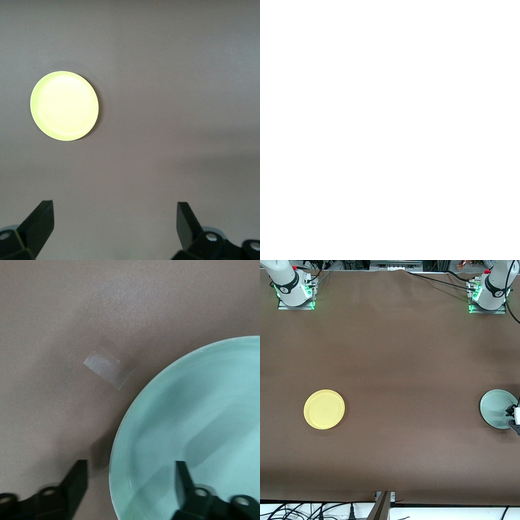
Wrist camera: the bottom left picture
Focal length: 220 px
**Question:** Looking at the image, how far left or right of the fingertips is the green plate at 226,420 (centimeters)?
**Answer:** The horizontal offset in the image from the tool tip to the green plate at 226,420 is 7cm right.

